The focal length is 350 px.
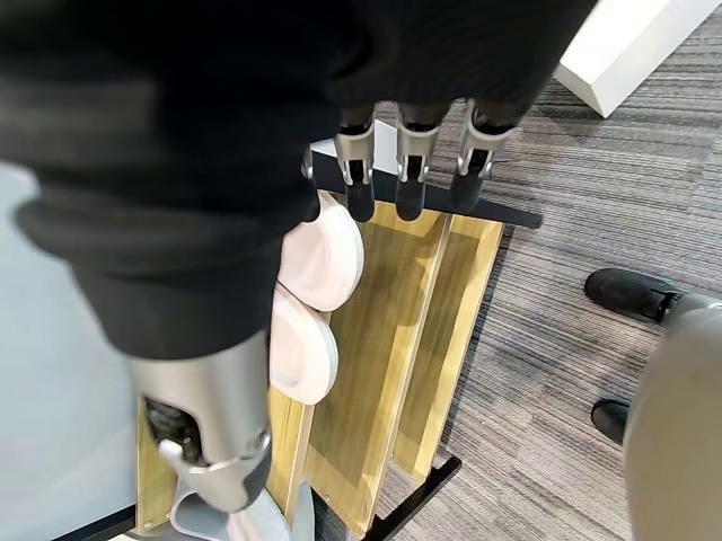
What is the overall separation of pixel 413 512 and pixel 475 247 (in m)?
0.458

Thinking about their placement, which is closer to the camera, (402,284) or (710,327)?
(710,327)

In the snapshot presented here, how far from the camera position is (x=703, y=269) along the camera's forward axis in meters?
0.467

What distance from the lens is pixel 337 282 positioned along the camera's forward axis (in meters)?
0.264

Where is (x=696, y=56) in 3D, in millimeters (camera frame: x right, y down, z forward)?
(465, -309, 450)

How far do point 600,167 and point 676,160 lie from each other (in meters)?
0.087

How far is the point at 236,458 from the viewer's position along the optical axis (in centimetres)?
6.4

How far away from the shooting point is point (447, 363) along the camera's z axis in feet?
2.076

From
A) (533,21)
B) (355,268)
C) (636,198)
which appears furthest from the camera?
(636,198)

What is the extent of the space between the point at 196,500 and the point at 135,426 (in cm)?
12.7

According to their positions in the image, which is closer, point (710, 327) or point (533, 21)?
point (533, 21)

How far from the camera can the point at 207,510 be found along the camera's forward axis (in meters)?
0.416

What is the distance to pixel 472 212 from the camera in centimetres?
40.4

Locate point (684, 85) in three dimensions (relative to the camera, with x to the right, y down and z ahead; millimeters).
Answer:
(456, -276, 462)

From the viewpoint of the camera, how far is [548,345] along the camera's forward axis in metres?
0.596

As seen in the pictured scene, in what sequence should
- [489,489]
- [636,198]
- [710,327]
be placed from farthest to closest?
[489,489] > [636,198] > [710,327]

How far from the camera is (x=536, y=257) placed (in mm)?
599

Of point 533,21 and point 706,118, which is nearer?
point 533,21

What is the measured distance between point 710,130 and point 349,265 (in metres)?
0.546

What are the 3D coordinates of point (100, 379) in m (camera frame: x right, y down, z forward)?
(-0.279, 0.102, 0.403)

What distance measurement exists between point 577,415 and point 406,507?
32.0cm

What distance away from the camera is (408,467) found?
0.686 m
